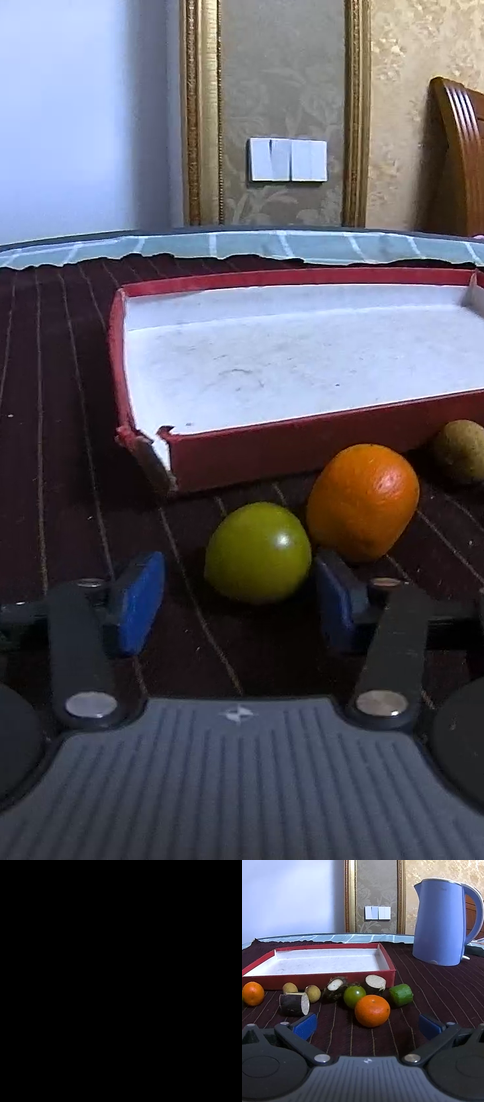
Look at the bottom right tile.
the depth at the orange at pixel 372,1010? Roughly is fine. about 17 cm
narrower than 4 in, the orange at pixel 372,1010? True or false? true
